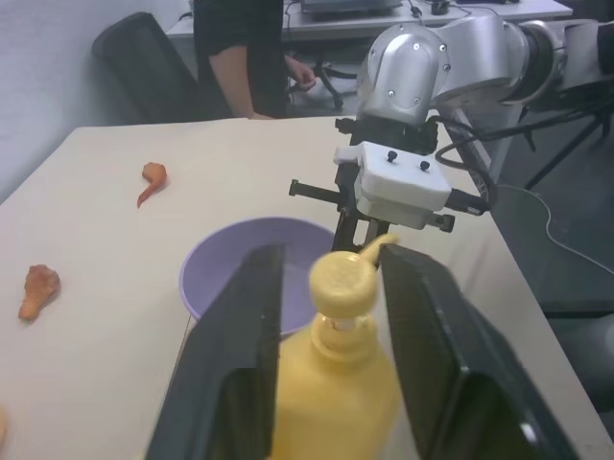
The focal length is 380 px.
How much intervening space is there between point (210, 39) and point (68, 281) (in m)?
0.652

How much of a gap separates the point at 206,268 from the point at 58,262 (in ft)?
0.808

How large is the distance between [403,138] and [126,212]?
17.31 inches

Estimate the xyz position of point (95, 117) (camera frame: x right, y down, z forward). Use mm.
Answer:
(-485, -261, 860)

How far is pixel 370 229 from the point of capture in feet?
0.863

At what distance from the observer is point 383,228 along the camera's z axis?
0.840ft

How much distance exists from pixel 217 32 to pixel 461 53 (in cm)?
71.7

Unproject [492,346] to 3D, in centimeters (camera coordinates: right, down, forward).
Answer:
(3.0, 1.9, 6.1)

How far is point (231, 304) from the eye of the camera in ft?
0.227

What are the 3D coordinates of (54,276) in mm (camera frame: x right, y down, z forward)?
(-285, 52, 422)

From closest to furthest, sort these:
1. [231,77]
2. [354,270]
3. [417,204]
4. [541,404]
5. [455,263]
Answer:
[541,404], [354,270], [417,204], [455,263], [231,77]

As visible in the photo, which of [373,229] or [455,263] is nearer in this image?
[373,229]

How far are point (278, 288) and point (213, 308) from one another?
13 millimetres

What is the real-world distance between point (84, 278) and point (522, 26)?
52.7 cm

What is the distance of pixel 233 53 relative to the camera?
0.869 metres

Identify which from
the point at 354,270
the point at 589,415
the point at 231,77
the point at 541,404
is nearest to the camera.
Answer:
the point at 541,404

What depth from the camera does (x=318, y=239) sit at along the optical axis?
373 millimetres

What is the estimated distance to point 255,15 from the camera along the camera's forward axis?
85.8 cm

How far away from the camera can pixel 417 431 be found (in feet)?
0.241

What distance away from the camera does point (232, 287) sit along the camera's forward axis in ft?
0.246

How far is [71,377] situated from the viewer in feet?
1.163

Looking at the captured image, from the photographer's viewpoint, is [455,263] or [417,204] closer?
[417,204]

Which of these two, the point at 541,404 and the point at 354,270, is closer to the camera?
the point at 541,404
